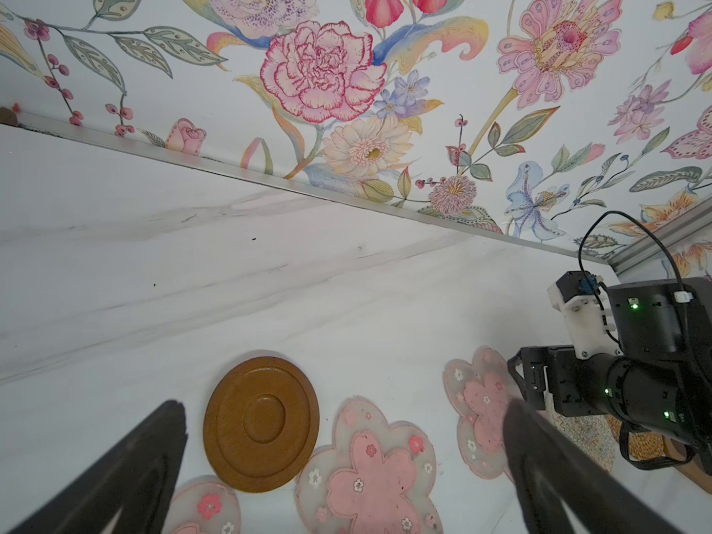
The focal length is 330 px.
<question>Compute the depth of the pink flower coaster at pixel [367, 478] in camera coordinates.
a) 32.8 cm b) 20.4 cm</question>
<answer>a</answer>
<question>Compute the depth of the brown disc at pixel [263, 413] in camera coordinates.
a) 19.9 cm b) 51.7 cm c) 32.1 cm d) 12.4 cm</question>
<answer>c</answer>
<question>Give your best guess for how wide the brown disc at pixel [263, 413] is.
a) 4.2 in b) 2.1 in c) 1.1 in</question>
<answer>a</answer>
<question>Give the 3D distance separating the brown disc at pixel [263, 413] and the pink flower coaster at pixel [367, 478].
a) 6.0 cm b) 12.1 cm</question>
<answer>b</answer>
